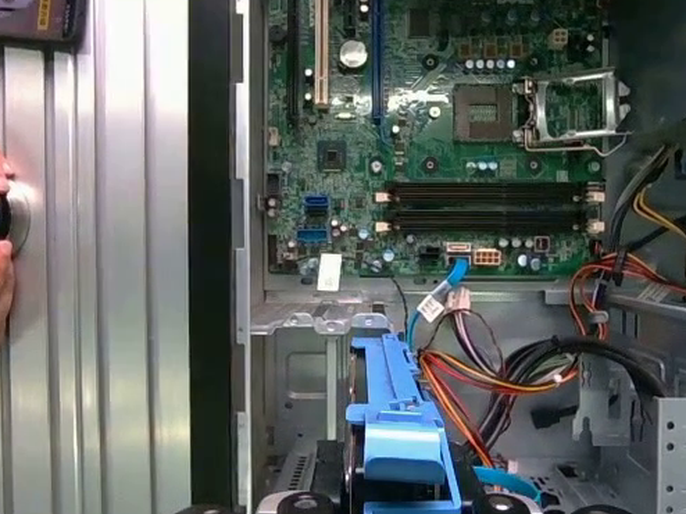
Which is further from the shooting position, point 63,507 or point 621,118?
point 63,507

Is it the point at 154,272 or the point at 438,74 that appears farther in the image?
the point at 154,272

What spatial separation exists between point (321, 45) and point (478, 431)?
286mm

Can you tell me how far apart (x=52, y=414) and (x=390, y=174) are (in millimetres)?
327

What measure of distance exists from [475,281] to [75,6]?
1.201 ft

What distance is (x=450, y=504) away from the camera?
0.384 feet

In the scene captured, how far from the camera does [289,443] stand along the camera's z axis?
421mm

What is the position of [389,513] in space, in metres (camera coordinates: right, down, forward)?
(0.010, 0.055, 0.117)

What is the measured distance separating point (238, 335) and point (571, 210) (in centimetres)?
26.0

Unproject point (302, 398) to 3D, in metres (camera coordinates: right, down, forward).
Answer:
(-0.031, 0.108, 0.421)

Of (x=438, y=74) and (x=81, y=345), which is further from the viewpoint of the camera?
(x=81, y=345)

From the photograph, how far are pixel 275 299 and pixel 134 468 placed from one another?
17.9 centimetres

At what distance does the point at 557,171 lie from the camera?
1.289ft

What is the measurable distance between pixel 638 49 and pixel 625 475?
0.283 metres

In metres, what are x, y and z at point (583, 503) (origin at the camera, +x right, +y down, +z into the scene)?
(0.160, 0.164, 0.358)

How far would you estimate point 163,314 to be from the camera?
1.419 ft

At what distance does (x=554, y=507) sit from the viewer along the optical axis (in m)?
0.360

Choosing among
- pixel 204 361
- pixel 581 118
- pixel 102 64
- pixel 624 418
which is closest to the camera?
pixel 204 361

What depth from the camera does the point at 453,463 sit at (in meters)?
0.133

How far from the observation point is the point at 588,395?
0.353m

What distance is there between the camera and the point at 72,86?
1.419 ft

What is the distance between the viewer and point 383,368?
0.642ft

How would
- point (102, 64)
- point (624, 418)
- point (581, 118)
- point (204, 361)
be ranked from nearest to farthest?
1. point (204, 361)
2. point (624, 418)
3. point (581, 118)
4. point (102, 64)
